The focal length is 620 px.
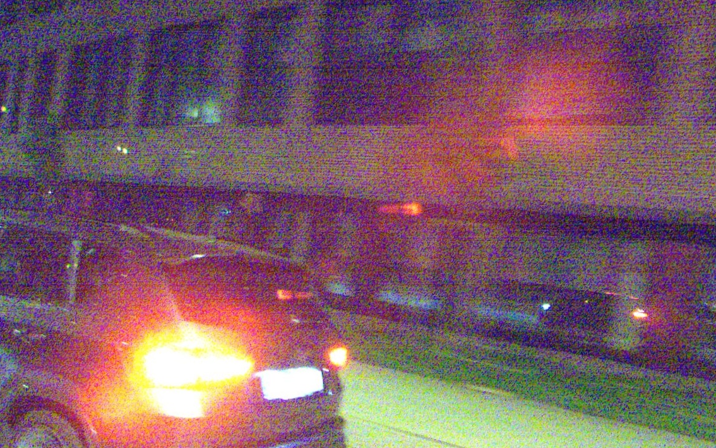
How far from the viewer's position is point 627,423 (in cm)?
714

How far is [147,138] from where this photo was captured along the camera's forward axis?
18.1m

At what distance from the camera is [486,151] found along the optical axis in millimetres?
10072

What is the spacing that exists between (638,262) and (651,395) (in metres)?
4.72

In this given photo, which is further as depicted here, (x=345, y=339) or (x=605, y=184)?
(x=605, y=184)

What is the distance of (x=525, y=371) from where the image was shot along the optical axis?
908 cm

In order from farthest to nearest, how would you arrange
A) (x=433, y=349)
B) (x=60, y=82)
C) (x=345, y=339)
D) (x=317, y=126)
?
(x=60, y=82), (x=317, y=126), (x=433, y=349), (x=345, y=339)

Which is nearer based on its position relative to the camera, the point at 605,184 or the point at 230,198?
the point at 605,184

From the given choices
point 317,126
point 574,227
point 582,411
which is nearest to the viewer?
point 582,411

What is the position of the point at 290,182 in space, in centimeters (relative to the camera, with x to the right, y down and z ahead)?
(-161, -95, 1486)

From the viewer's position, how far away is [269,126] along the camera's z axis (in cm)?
1554

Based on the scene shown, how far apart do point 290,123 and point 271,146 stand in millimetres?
732

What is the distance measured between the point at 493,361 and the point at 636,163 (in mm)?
4136

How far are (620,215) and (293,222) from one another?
8.49 meters

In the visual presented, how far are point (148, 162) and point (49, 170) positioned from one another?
2.68 meters

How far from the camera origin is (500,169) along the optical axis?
32.4 ft

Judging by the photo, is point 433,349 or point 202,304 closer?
point 202,304

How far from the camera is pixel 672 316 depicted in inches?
476

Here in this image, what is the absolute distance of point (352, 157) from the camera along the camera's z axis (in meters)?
14.0

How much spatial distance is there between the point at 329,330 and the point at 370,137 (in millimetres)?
11024

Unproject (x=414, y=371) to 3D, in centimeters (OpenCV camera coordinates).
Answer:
(80, 201, 880)

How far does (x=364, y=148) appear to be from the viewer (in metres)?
13.8

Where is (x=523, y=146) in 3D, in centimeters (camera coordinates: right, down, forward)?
(310, -137, 1196)
